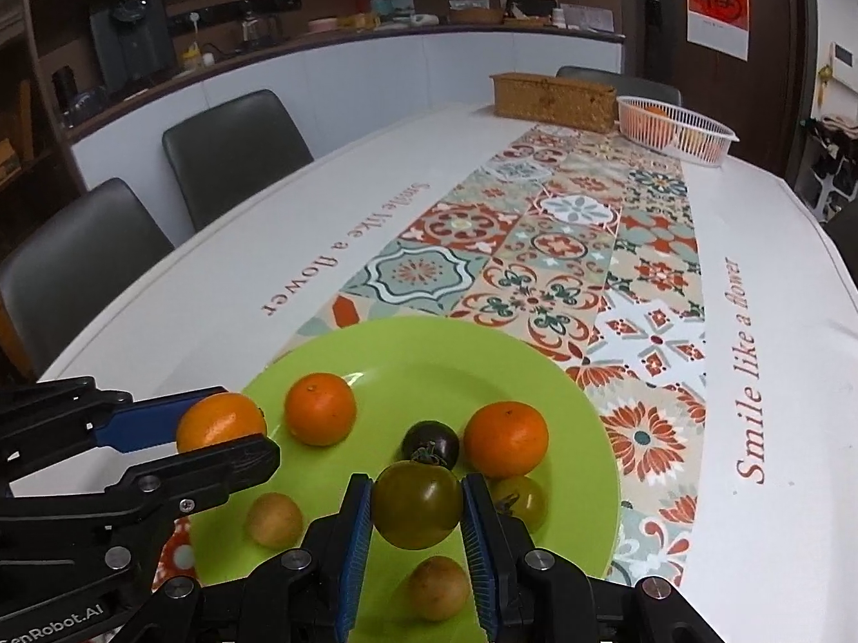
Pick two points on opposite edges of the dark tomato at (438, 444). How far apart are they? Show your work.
Real size ≈ 2.7 cm
Edge pixels: (403, 437), (459, 449)
Size in the image = √((459 − 403)² + (449 − 437)²) = 57 px
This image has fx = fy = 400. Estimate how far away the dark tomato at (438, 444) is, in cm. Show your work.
Distance = focal length × real size ÷ size in the image = 400 × 2.7 ÷ 57 = 18.9 cm
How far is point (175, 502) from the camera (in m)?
0.091
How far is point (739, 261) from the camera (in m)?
0.310
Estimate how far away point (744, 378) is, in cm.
21.7
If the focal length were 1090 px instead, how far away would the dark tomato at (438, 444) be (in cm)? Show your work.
Distance = focal length × real size ÷ size in the image = 1090 × 2.7 ÷ 57 = 51.6 cm
